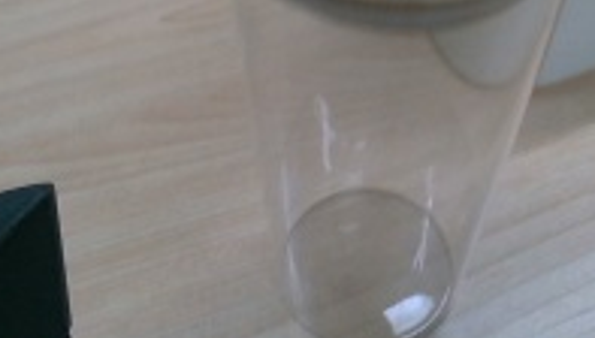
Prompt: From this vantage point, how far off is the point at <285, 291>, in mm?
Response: About 217 mm from the camera.

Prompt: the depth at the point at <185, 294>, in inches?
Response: The camera is 9.1 in from the point at <185, 294>.

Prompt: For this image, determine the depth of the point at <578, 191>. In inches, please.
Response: It's about 9.8 in away.

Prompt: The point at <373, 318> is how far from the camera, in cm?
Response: It's about 19.8 cm away.

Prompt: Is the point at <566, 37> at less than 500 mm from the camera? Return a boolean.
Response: True

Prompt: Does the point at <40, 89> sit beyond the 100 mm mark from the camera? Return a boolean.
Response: True

